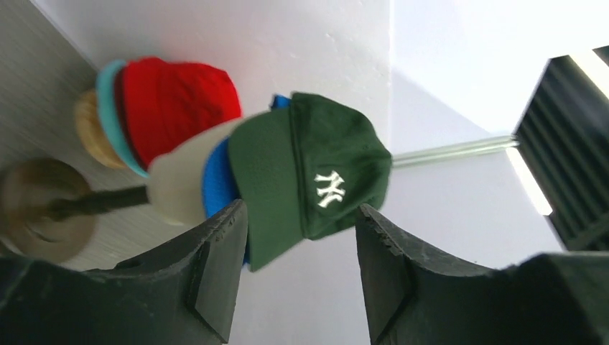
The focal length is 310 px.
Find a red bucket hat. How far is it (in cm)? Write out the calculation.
Pixel: (180, 95)
Edge pixels: (126, 121), (220, 70)
Span in the image = √((220 - 126)² + (121 - 70)²) = 107 px
Physical span ≈ 18.1 cm
Distance = focal length × physical span / span in the image = 310 × 18.1 / 107 = 52.4 cm
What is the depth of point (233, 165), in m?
0.253
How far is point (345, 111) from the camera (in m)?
0.342
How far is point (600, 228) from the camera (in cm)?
205.3
